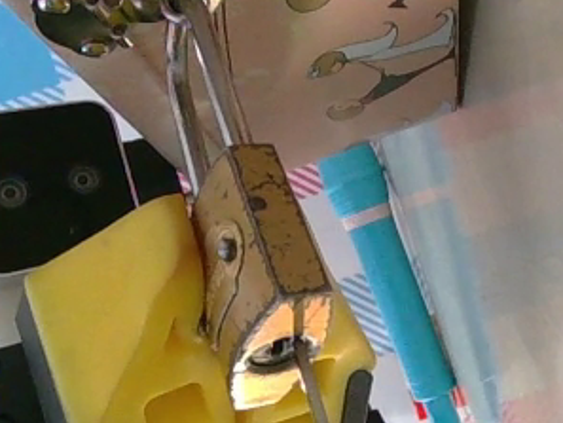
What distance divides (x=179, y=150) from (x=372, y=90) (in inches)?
2.15

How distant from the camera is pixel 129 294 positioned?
112mm

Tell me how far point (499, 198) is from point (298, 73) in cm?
7.9

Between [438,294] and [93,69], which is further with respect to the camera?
[438,294]

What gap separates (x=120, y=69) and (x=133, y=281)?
0.197ft

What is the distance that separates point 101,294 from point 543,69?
0.099 meters

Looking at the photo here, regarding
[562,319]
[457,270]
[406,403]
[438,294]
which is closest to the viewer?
[562,319]

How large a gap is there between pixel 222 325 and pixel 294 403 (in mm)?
25

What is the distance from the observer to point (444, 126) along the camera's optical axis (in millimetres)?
270

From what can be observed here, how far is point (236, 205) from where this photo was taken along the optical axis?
0.345 feet

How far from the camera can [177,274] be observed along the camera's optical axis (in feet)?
0.366

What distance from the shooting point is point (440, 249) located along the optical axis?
381 mm

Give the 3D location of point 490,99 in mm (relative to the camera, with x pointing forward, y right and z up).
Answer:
(199, 57, 30)

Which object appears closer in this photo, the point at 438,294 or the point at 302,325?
the point at 302,325

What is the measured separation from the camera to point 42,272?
12.3cm

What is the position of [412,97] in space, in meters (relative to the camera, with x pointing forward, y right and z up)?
(0.213, 0.038, 0.033)

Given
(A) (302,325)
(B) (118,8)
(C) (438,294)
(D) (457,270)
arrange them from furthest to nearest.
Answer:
(C) (438,294), (D) (457,270), (B) (118,8), (A) (302,325)

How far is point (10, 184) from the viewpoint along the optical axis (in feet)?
0.633

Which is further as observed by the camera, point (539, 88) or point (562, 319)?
point (562, 319)

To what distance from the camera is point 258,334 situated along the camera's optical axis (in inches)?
3.99

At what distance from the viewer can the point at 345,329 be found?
122 mm

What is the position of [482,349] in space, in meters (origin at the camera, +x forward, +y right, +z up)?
(0.351, 0.097, -0.067)

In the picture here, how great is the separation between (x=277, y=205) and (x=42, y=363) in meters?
0.049
